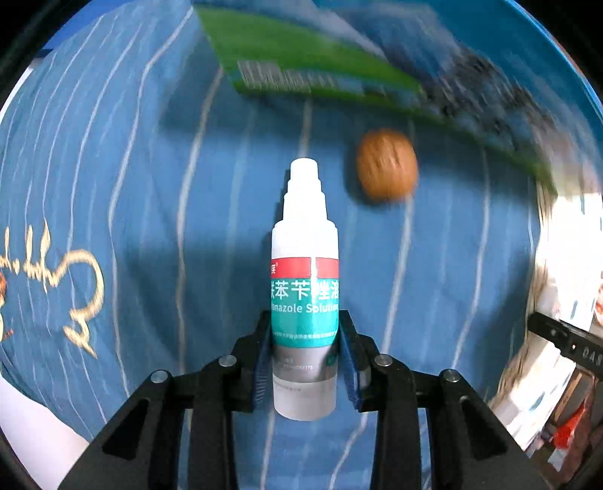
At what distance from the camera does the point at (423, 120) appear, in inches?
~4.8 inches

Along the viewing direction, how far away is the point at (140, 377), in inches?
~5.0 inches

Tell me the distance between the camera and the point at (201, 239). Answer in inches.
~4.8 inches

